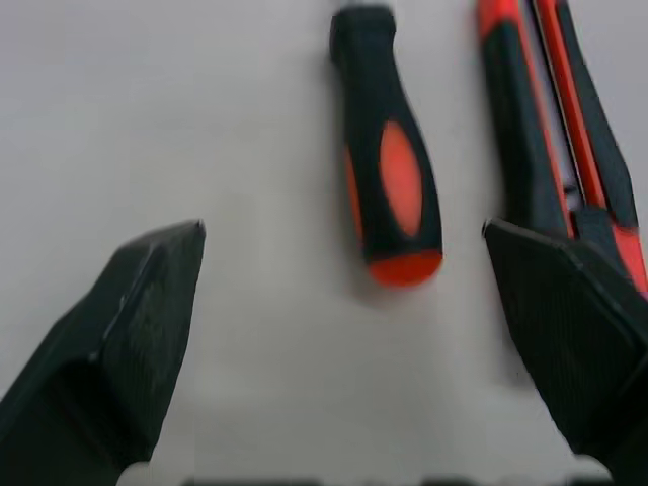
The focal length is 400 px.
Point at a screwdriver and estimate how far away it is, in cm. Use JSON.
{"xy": [390, 177], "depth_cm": 12.4}
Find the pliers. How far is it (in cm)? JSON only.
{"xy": [565, 245], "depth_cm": 7.1}
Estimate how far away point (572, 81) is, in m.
0.150
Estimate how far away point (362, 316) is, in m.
0.126
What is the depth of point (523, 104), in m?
0.145
